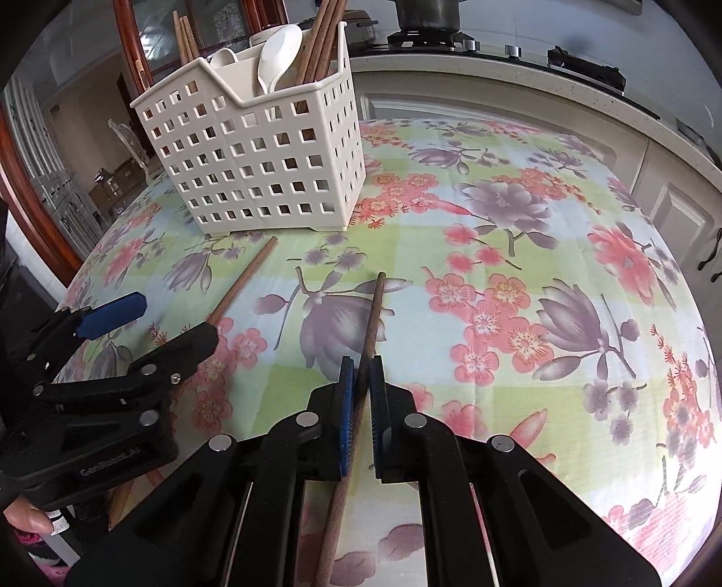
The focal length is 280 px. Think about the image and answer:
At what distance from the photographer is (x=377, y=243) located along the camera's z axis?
18.9 cm

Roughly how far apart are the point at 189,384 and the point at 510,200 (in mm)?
276

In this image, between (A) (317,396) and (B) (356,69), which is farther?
(B) (356,69)

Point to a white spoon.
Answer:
(277, 49)

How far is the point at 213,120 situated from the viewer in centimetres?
13.1

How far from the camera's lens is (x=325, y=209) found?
186mm

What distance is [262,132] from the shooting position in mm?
138

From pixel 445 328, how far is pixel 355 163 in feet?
0.465

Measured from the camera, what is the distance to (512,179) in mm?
225

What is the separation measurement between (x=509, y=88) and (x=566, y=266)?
46.5 cm

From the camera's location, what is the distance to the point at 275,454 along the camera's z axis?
0.063 meters

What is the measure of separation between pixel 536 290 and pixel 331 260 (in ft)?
0.442

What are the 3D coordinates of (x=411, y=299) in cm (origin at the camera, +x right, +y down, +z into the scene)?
(2.8, 0.0, 15.7)

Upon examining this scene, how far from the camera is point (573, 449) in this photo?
9.0cm

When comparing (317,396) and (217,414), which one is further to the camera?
(217,414)

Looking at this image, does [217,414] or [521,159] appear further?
[521,159]

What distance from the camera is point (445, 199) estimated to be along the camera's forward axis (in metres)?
0.212

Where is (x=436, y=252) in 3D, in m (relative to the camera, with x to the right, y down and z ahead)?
(0.048, -0.030, 0.176)
